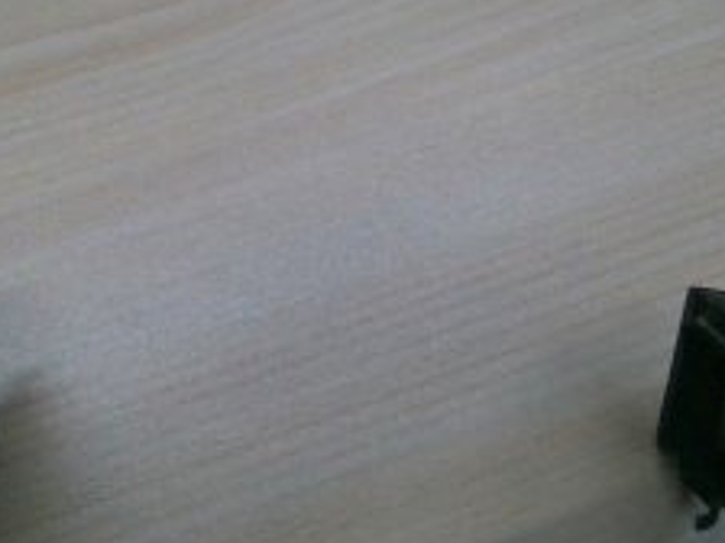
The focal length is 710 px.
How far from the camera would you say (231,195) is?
116 millimetres

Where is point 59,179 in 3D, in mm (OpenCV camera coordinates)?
(-52, -16, 114)

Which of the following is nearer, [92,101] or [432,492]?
[432,492]

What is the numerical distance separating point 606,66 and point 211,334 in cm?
8.7

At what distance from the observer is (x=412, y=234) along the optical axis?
0.12 metres

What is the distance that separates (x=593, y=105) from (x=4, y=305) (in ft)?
0.35

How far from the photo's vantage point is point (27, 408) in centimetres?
9.8

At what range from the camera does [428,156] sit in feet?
0.41

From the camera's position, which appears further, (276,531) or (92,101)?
(92,101)

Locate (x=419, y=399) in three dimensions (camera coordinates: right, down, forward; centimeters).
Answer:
(0.8, 1.8, 10.4)

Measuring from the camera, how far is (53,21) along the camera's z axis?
128 millimetres

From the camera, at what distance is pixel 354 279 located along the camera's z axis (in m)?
0.11

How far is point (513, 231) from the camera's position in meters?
0.12

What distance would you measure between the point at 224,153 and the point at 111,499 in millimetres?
59

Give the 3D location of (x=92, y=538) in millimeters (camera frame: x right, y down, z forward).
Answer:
(-37, 37, 92)

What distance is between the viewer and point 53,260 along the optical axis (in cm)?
10.8

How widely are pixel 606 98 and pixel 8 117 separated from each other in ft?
0.35

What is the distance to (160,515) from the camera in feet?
0.31

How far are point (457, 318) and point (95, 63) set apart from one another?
0.262 feet

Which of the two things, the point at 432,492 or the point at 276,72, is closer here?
the point at 432,492

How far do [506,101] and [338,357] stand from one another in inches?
2.26
